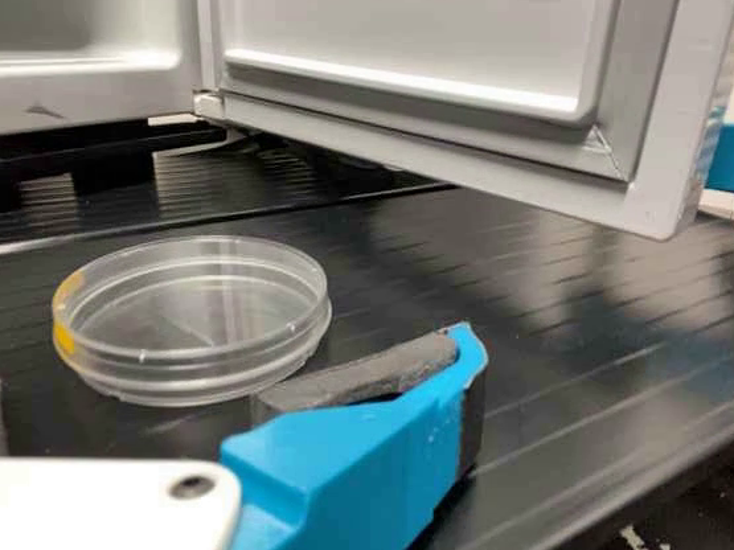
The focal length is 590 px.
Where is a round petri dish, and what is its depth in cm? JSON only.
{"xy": [201, 320], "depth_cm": 23.0}
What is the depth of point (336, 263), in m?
0.295
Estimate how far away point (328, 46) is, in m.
0.332
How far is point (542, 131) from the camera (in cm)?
25.2
